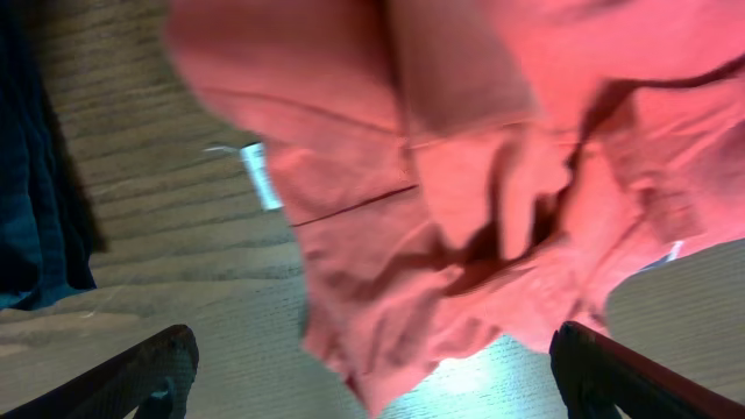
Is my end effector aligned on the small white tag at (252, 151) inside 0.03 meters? No
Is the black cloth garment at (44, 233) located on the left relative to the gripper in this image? Yes
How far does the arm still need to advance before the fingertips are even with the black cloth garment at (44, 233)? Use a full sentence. For the fingertips to be even with the black cloth garment at (44, 233), the arm must advance 6.3 centimeters.
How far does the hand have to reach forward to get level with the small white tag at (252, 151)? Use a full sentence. The small white tag at (252, 151) lies ahead of the gripper tips, along the gripper axis, by 10.1 centimeters.
